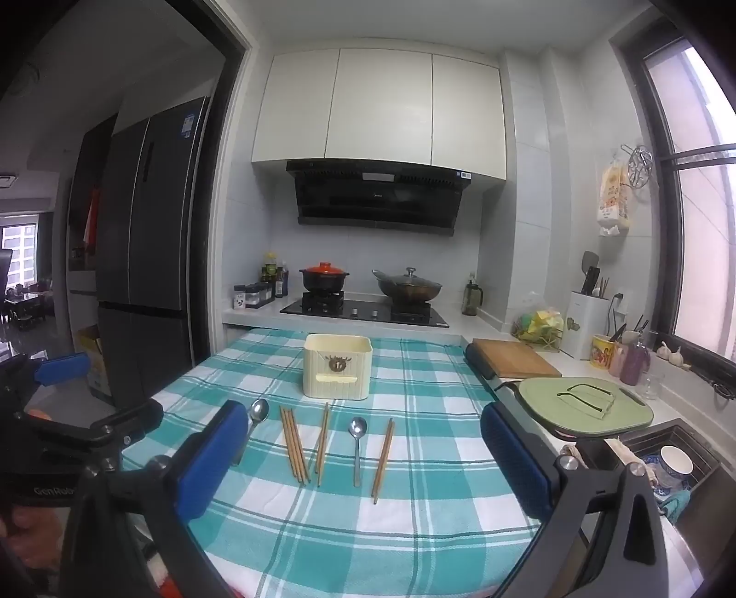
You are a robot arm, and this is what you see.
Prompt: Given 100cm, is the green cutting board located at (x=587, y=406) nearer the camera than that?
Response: yep

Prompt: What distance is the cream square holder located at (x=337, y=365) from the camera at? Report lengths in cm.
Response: 62.5cm from the camera.

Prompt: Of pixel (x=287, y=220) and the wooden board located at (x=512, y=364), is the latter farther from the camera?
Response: nope

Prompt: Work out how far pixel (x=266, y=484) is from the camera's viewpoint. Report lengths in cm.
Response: 36.0cm or so.

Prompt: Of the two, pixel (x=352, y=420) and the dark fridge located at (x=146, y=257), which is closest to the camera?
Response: Should be pixel (x=352, y=420).

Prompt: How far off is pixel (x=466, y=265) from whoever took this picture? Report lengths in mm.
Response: 1562mm or so.

